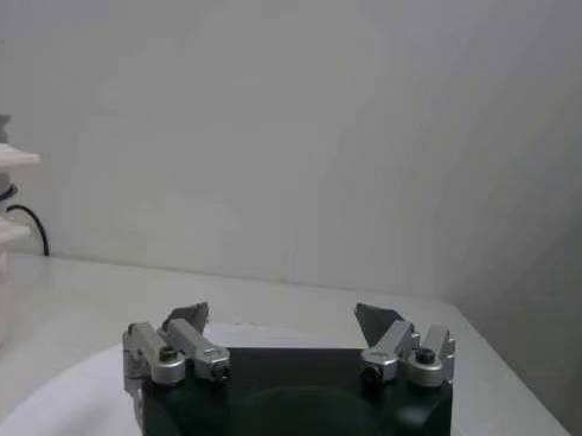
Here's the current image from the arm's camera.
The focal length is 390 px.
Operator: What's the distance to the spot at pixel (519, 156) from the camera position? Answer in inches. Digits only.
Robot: 21.7
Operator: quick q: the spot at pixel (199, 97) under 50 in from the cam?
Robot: Yes
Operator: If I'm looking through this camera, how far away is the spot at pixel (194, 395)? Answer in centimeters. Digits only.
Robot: 13.5
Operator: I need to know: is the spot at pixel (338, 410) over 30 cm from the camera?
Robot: No
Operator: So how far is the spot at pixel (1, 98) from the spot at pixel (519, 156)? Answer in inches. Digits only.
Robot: 29.9
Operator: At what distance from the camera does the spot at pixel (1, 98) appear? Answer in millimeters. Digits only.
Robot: 573
